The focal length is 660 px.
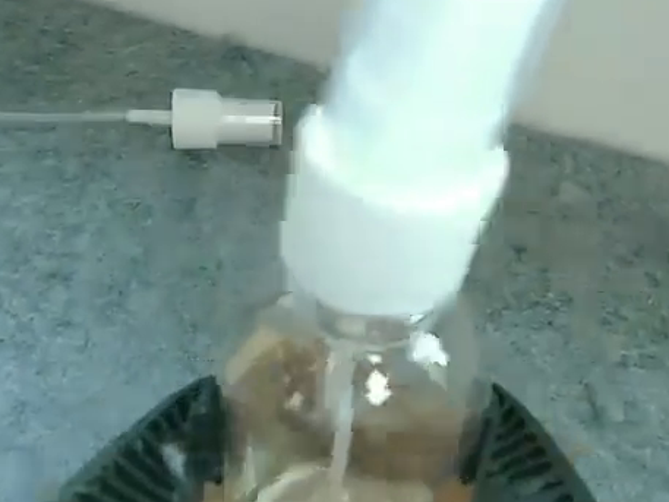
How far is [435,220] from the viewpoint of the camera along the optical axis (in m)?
0.067

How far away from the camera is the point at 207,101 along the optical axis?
242 mm

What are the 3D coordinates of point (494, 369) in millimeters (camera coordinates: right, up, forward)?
(47, -35, 197)

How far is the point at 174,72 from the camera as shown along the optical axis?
286 mm

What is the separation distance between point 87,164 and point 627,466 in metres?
0.204

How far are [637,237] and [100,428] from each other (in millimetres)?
188

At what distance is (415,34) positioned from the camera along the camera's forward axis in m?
0.057

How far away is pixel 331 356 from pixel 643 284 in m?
0.167

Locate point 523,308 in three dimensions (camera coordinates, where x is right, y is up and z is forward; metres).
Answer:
(0.060, -0.018, 0.213)

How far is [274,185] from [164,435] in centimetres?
15.3

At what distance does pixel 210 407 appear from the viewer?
0.345 feet

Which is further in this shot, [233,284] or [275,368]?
[233,284]

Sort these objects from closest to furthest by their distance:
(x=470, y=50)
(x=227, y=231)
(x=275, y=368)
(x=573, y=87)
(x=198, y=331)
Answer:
(x=470, y=50), (x=275, y=368), (x=198, y=331), (x=227, y=231), (x=573, y=87)

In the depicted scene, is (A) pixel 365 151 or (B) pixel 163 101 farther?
(B) pixel 163 101

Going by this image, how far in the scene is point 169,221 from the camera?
22.8 centimetres

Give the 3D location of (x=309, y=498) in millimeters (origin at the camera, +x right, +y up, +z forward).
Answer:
(-4, -39, 103)

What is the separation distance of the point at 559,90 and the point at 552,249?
7.3 centimetres

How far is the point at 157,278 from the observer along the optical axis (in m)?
0.212

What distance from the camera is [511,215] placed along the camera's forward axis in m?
0.240

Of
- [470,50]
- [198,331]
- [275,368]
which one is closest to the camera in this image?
[470,50]

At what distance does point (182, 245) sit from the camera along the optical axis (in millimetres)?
222

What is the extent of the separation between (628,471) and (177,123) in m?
0.182

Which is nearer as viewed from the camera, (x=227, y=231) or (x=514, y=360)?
(x=514, y=360)
